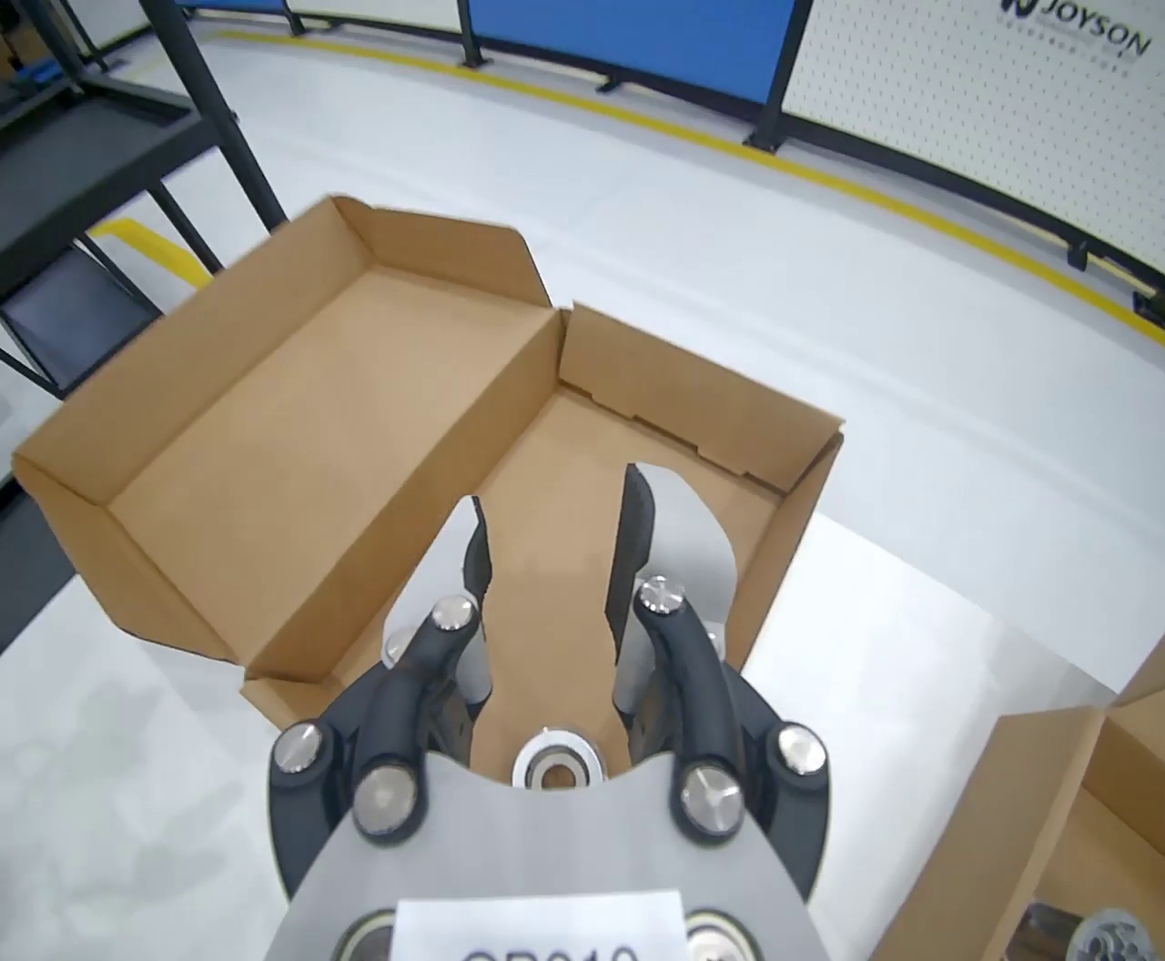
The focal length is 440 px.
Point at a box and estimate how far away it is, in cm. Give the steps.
Pixel: (244, 485)
Edge pixels: (282, 725), (540, 280)
Apparent size = sqrt((540 - 282)^2 + (725 - 280)^2) = 514 px
Actual size ≈ 30.6 cm
Distance from the camera = focal length * actual size / apparent size = 440 * 30.6 / 514 = 26.2 cm
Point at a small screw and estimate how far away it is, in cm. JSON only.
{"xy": [297, 749], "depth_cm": 7.1}
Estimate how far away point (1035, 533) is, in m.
0.79
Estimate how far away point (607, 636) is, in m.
0.28
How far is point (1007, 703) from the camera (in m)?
0.26
